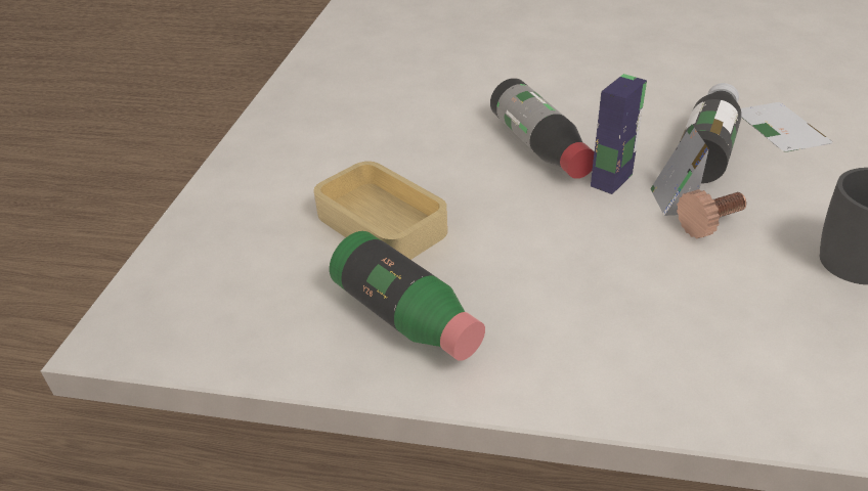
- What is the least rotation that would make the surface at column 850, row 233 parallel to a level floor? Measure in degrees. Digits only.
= 88
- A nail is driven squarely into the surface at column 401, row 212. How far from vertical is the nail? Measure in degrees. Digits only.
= 0
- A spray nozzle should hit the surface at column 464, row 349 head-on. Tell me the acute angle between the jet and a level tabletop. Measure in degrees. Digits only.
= 0
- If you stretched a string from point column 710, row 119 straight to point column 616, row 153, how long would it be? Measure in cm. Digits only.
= 10.5
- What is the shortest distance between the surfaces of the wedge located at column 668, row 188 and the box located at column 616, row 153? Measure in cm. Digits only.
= 2.3
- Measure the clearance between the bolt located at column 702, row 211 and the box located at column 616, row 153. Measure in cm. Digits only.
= 6.0
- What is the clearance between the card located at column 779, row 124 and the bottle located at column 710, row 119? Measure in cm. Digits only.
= 1.7
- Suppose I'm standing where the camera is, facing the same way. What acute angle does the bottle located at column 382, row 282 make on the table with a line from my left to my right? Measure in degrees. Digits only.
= 47
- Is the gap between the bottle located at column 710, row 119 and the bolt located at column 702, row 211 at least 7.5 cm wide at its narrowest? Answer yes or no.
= no
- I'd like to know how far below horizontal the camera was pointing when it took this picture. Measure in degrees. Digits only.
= 39
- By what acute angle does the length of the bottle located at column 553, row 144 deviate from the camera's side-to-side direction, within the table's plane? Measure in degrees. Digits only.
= 67
